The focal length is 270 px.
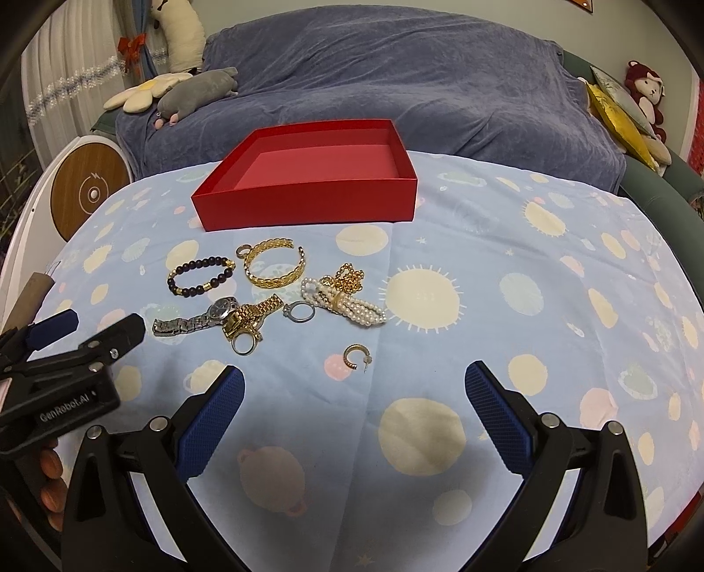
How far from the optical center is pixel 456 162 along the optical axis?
374 mm

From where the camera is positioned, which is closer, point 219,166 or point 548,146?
point 219,166

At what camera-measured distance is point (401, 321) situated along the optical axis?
197 mm

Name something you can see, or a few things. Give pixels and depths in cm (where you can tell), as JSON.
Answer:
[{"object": "gold cuff", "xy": [275, 263], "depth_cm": 24.3}, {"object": "small gold hoop", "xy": [355, 352]}, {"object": "empty red box", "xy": [308, 206], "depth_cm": 26.2}, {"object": "dark bead bracelet", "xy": [200, 277]}, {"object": "silver ring", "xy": [299, 311]}, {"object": "silver watch", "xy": [194, 319], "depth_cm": 20.0}]

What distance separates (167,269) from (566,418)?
391 millimetres

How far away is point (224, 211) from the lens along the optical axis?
0.862ft

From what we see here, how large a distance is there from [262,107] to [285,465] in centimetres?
102.8

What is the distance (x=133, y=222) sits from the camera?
32.5cm

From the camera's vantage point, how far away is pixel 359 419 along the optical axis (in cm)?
15.1

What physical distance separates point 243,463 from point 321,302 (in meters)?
0.13

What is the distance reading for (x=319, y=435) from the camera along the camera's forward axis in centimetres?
14.4

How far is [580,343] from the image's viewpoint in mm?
168

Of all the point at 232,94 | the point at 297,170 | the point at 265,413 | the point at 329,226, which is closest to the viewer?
the point at 265,413

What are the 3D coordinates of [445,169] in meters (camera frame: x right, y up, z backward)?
(0.136, 0.171, -0.354)

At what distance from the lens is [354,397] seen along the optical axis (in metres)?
0.16

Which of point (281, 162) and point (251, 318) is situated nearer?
point (251, 318)

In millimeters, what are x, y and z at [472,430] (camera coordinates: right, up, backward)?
(75, -90, -139)

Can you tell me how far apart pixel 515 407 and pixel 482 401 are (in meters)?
0.02
